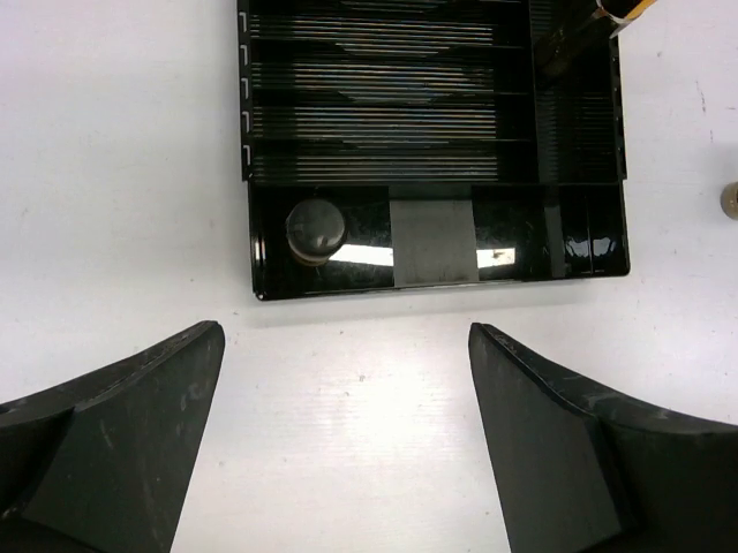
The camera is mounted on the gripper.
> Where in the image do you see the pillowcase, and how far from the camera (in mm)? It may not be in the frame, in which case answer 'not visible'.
not visible
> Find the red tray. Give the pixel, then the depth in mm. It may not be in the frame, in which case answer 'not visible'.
not visible
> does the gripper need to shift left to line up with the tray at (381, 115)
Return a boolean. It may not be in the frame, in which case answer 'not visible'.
false
